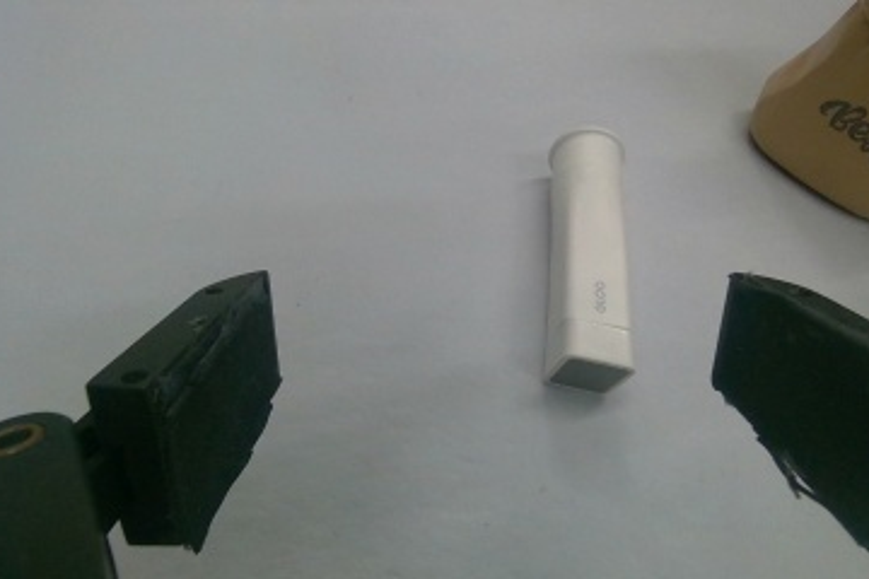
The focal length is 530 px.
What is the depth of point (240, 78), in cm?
20.3
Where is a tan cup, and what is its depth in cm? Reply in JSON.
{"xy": [853, 121], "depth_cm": 19.8}
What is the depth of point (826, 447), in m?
0.074
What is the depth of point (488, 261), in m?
0.174
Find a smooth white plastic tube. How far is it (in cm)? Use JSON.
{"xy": [590, 353], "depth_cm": 13.8}
